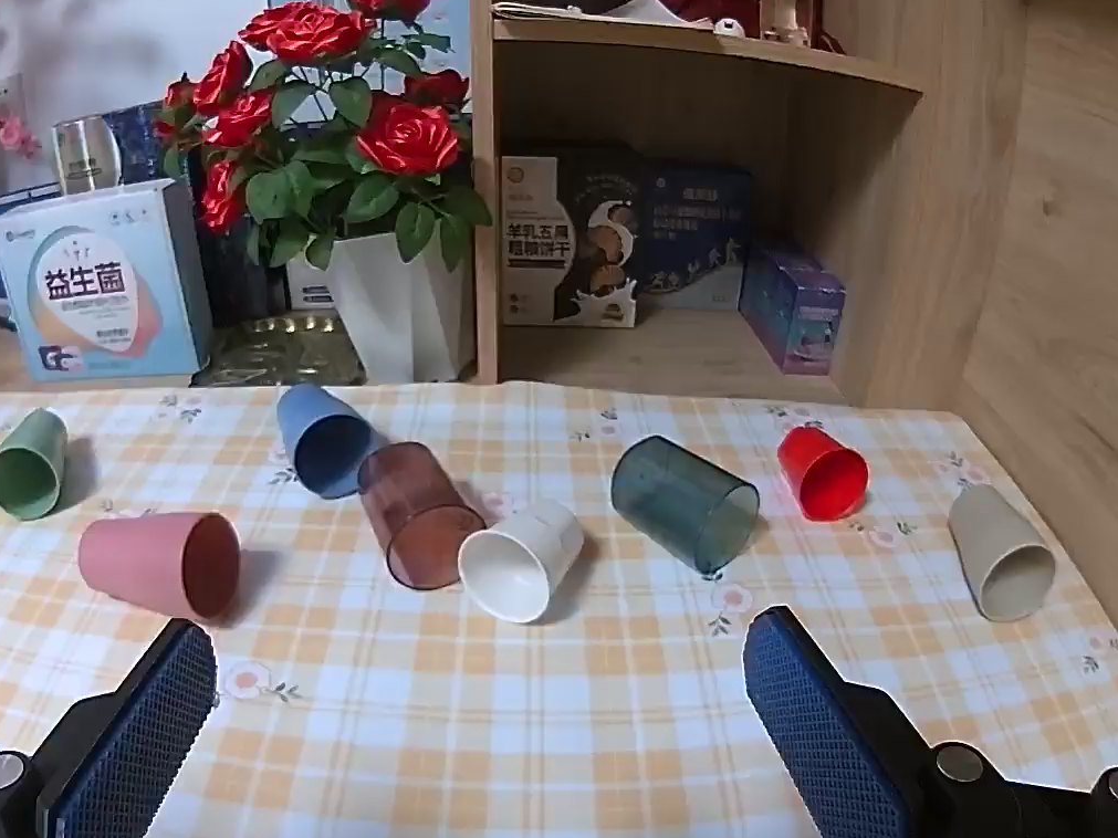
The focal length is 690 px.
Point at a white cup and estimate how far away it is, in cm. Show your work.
Location: (512, 568)
Edges: (485, 609), (549, 501)
Apparent span = sqrt((549 - 485)^2 + (609 - 501)^2) = 126 px
Actual span: about 8.3 cm
Distance = focal length * actual span / apparent span = 690 * 8.3 / 126 = 45.5 cm
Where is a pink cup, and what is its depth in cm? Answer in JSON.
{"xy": [174, 564], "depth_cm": 38.9}
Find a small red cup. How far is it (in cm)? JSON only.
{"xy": [825, 473], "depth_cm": 51.6}
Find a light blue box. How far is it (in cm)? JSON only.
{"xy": [100, 269], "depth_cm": 72.0}
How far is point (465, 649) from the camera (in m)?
0.41
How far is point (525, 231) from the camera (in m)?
0.80
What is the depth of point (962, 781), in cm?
6.0
